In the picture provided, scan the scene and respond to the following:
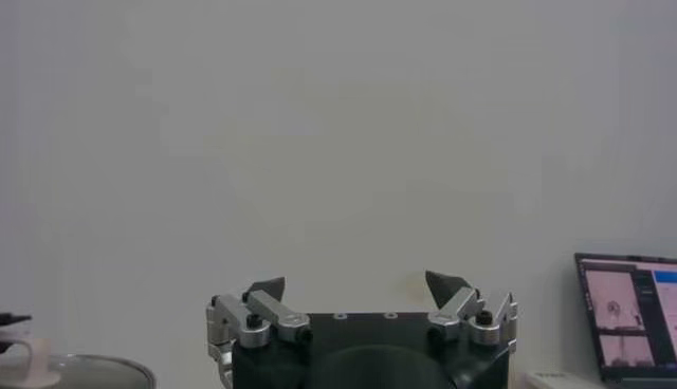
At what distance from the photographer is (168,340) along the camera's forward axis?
2.212 ft

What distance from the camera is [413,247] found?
73.9cm

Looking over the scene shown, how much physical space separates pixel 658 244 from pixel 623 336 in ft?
0.836

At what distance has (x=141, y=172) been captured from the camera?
698mm

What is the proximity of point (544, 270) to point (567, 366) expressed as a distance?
0.686 feet

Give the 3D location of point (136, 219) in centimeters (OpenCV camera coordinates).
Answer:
(-40.6, 4.1, 68.9)

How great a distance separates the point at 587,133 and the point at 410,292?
55.0 centimetres

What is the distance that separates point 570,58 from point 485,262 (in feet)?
1.692

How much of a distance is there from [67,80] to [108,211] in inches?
10.74

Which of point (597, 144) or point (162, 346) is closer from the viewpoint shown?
point (162, 346)

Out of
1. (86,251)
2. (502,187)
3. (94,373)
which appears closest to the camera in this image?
(94,373)

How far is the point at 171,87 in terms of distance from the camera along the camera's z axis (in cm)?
70.6

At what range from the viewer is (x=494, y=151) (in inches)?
30.44

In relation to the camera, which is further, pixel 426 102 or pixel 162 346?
pixel 426 102

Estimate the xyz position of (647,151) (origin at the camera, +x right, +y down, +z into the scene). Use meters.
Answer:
(0.718, -0.110, 0.817)

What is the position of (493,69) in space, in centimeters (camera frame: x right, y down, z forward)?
(33.8, -29.0, 78.2)

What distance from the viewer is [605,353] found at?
2.260 feet

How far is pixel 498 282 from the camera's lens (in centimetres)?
75.4

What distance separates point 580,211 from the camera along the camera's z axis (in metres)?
0.787

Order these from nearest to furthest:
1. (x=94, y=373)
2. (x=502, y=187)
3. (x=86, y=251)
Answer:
1. (x=94, y=373)
2. (x=86, y=251)
3. (x=502, y=187)

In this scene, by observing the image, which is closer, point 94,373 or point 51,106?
point 94,373

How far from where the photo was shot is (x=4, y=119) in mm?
676

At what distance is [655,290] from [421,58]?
710 millimetres
